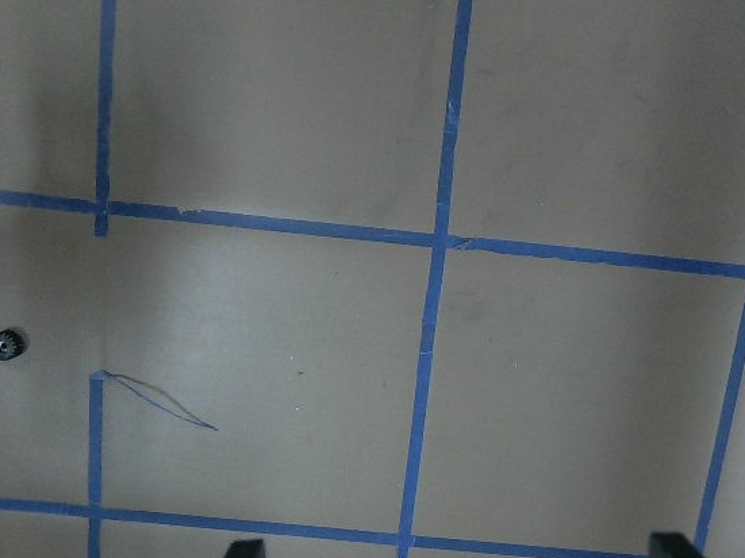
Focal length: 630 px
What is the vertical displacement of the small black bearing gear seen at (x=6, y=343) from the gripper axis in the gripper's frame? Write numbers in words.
Up: one centimetre.
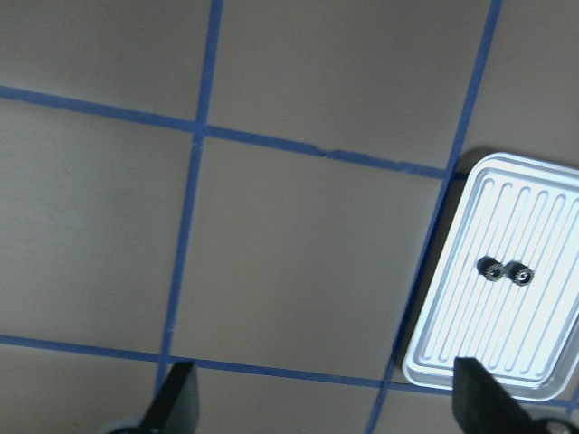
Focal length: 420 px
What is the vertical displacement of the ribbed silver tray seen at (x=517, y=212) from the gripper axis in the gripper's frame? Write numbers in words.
Up: three centimetres.
